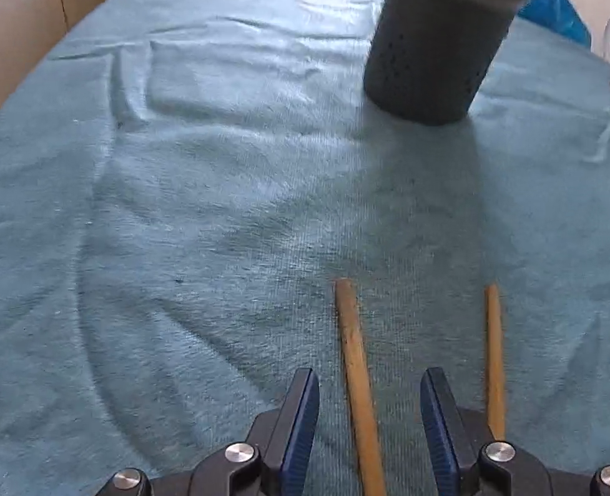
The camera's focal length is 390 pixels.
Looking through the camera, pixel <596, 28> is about 56.7 centimeters away.
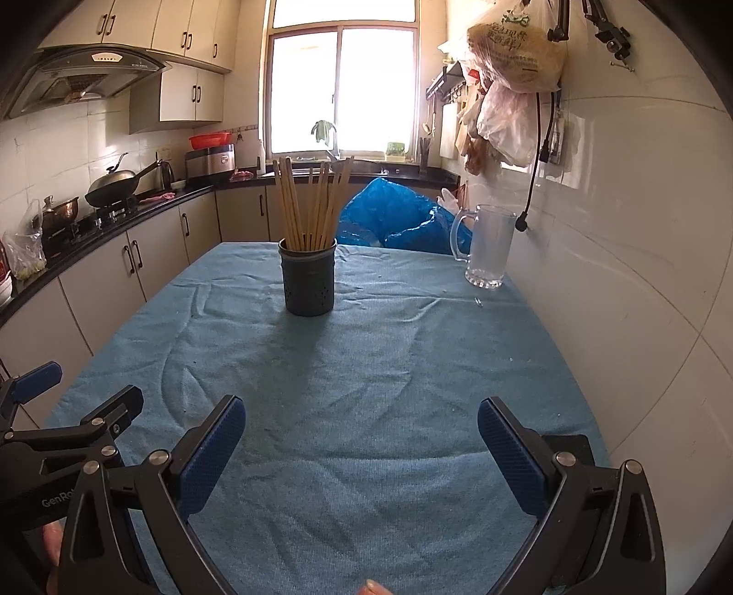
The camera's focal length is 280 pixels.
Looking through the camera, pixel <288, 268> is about 36.4 centimeters away.
